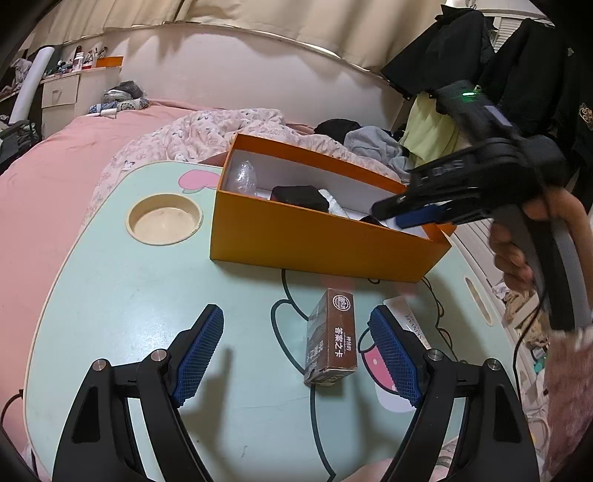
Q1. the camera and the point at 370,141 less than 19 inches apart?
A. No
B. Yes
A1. A

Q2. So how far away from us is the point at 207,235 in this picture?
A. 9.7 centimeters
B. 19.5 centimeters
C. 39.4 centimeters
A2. B

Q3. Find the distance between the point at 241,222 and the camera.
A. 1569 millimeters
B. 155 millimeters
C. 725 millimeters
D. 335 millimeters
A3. B

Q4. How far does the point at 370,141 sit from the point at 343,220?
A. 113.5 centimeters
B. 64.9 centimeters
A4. A

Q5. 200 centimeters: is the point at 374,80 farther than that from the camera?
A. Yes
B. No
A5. B

